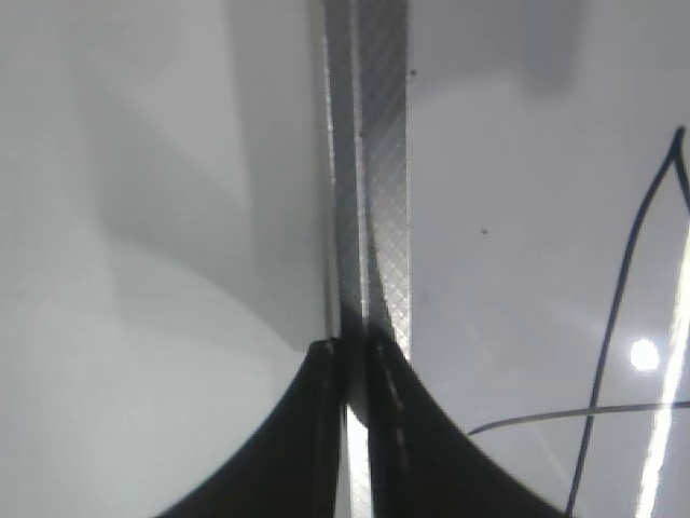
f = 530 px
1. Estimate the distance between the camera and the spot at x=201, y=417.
164 mm
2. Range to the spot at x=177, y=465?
168 mm
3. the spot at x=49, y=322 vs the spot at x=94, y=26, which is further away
the spot at x=49, y=322
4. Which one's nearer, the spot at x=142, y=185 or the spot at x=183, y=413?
the spot at x=142, y=185
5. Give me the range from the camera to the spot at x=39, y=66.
126 mm
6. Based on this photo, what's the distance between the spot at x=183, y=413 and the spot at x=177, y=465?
19 mm
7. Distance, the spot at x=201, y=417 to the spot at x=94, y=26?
112 mm
